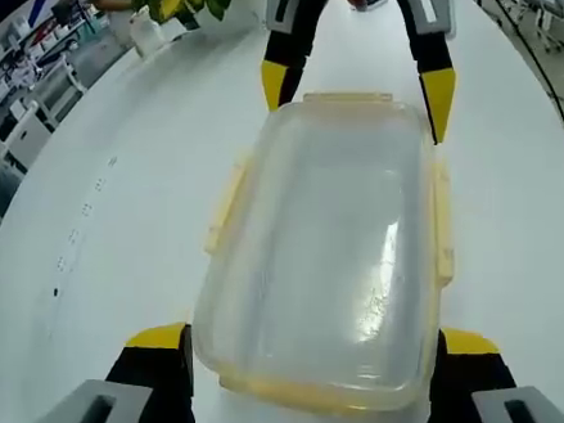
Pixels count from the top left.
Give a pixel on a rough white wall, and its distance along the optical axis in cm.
not in frame
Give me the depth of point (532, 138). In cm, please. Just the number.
18.4
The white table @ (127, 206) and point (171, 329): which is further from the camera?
white table @ (127, 206)
